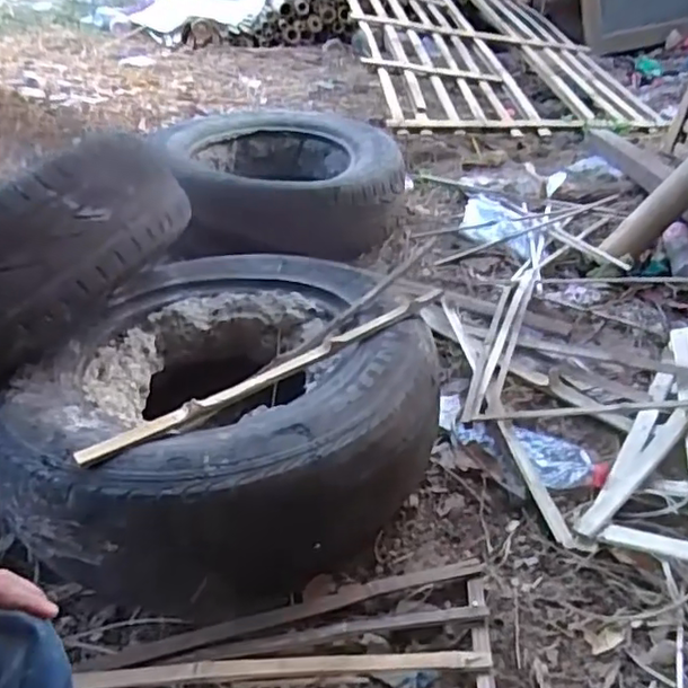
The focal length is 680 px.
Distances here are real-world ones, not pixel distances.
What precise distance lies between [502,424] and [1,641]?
0.725 m

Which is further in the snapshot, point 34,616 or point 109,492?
point 109,492

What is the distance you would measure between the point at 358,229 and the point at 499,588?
939 millimetres

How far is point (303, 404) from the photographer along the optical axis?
787 millimetres

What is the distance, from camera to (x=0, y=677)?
0.459m

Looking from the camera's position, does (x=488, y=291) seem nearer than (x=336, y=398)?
No

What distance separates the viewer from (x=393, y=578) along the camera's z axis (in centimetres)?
80.8

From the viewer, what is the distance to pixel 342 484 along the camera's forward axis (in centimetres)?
74.3

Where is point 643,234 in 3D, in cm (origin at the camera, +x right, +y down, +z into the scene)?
(70.3, -25.9, 157.4)

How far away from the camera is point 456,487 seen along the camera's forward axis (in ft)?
3.084

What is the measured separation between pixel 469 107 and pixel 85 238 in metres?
2.173

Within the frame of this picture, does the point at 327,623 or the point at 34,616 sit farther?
the point at 327,623

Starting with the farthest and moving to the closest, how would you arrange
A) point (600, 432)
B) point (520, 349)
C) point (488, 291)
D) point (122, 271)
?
point (488, 291), point (520, 349), point (600, 432), point (122, 271)

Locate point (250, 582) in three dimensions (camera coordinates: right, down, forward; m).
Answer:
(-0.105, 0.269, 0.796)

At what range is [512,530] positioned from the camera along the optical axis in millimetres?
888

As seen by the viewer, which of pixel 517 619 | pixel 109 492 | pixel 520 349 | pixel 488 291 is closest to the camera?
pixel 109 492

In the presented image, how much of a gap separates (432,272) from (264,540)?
87.7cm

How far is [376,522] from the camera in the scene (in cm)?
82.2

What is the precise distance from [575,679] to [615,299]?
2.889ft

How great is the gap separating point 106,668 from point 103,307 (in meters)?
0.537

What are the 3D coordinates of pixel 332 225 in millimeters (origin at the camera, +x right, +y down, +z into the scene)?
(-25, -271, 1538)

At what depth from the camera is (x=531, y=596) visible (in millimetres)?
809

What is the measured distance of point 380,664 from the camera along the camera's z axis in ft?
2.307
